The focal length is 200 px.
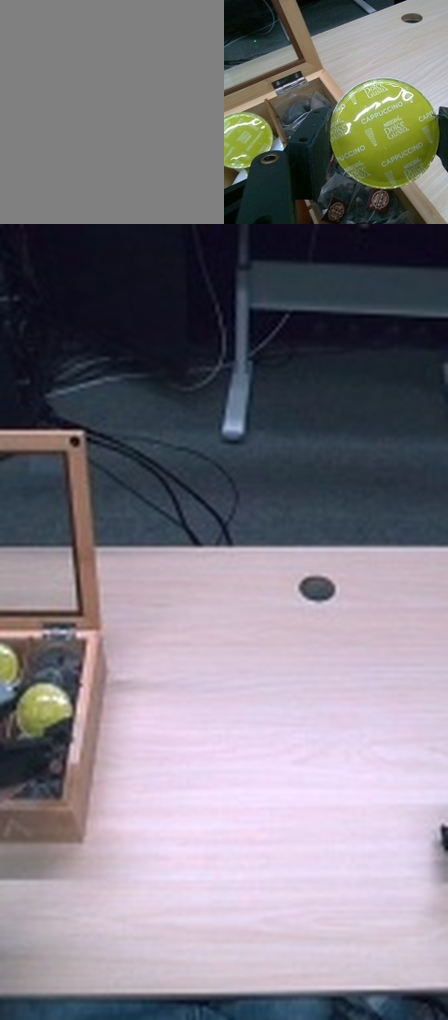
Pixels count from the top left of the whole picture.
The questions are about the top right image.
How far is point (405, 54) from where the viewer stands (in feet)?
1.230

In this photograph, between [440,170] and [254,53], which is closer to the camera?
[440,170]

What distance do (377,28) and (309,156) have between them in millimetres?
447

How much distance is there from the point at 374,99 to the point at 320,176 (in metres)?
0.039

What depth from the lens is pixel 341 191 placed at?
0.181 meters

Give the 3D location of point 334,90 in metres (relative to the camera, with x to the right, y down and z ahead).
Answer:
(-0.001, -0.024, 0.238)

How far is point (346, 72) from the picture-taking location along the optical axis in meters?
0.373

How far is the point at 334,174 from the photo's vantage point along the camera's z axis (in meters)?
0.188

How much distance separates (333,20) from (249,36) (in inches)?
29.74

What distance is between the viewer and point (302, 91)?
261mm

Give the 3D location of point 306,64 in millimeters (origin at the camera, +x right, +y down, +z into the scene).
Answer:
(-36, -59, 264)

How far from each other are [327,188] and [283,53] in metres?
0.312

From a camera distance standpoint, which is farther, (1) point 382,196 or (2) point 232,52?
(2) point 232,52

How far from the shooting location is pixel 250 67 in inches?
16.81

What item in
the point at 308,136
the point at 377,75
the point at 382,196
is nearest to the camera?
the point at 308,136

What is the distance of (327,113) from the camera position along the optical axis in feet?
0.302

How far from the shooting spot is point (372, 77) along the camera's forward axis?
350mm
